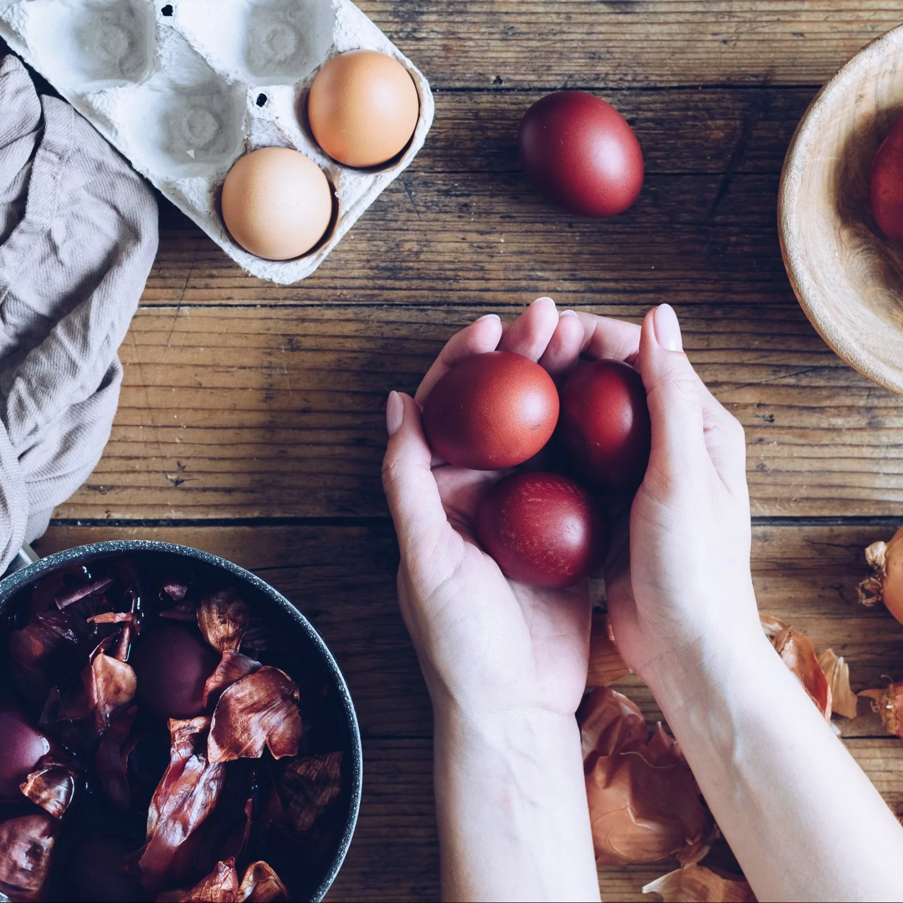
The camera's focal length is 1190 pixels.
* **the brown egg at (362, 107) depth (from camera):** 46.3 cm
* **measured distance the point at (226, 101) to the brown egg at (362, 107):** 7.0 cm
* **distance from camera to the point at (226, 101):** 49.6 cm
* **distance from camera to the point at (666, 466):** 43.7 cm
